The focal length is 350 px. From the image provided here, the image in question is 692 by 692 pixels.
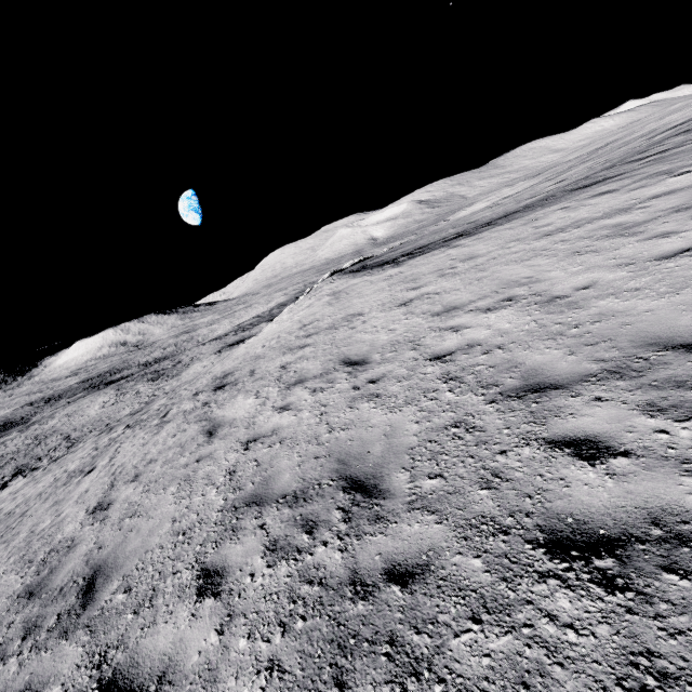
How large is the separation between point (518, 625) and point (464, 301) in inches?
271

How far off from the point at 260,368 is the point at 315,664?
10580 millimetres

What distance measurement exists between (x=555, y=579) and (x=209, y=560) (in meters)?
3.69

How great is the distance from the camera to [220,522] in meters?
4.80

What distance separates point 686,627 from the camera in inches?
73.5

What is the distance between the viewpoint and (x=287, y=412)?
7449 mm

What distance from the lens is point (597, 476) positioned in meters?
2.92

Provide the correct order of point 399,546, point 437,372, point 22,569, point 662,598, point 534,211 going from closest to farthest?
point 662,598, point 399,546, point 437,372, point 22,569, point 534,211

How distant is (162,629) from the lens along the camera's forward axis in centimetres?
348

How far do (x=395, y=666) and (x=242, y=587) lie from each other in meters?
1.87

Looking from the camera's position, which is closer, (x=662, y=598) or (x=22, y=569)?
(x=662, y=598)

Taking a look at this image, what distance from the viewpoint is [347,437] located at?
538 cm

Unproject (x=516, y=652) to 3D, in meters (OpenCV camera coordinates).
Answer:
(1.03, 1.85, 2.08)

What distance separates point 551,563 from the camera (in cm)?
245

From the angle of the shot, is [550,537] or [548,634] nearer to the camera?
[548,634]

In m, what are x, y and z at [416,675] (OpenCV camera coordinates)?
(0.45, 2.09, 2.20)

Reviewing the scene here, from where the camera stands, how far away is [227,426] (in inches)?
343

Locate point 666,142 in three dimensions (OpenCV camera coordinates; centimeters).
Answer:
(1252, -796, 1351)

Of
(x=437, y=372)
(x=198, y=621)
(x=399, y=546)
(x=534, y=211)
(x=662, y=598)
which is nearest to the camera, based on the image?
(x=662, y=598)

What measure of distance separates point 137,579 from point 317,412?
356 cm

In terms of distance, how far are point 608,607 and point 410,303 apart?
840 cm

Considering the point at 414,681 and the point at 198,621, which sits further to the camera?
the point at 198,621

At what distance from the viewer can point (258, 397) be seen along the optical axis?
31.3 feet
